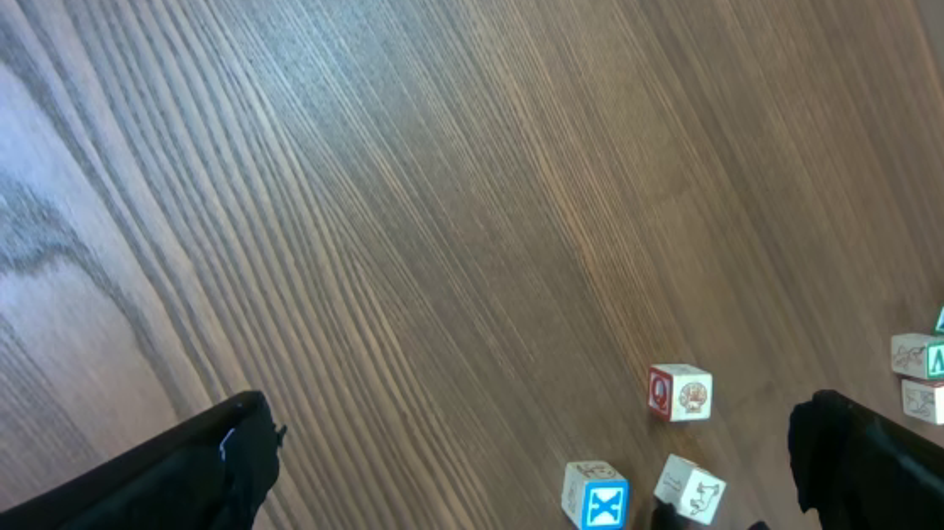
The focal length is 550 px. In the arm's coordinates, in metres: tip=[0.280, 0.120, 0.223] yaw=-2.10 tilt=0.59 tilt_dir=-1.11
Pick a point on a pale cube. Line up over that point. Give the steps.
Pale cube: at (679, 383)
Where the gripper would land: (398, 292)
Error right in the picture ≈ 0.172 m
Error up in the picture ≈ -0.060 m
Picture right, in the arm's axes = (cos(yaw), sin(yaw)) = (cos(-2.10), sin(-2.10)) = (-0.505, -0.863)
Picture up, in the arm's axes = (-sin(yaw), cos(yaw)) = (0.863, -0.505)
Move = error right · picture right + error up · picture up = 0.172 · (-0.505, -0.863) + (-0.060) · (0.863, -0.505) = (-0.139, -0.118) m
Goal = tip + move = (0.280, 0.120) + (-0.139, -0.118) = (0.141, 0.002) m
Length of the move = √((-0.139)² + (-0.118)²) = 0.182 m
Already lined up (within 0.02 m)? 0.182 ≥ 0.02, so no
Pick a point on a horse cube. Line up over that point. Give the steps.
Horse cube: at (596, 490)
Where the gripper would land: (398, 292)
Error right in the picture ≈ 0.114 m
Error up in the picture ≈ -0.119 m
Picture right, in the arm's axes = (cos(yaw), sin(yaw)) = (cos(-2.10), sin(-2.10)) = (-0.505, -0.863)
Picture up, in the arm's axes = (-sin(yaw), cos(yaw)) = (0.863, -0.505)
Move = error right · picture right + error up · picture up = 0.114 · (-0.505, -0.863) + (-0.119) · (0.863, -0.505) = (-0.160, -0.038) m
Goal = tip + move = (0.280, 0.120) + (-0.160, -0.038) = (0.120, 0.082) m
Length of the move = √((-0.160)² + (-0.038)²) = 0.164 m
Already lined up (within 0.02 m)? 0.164 ≥ 0.02, so no
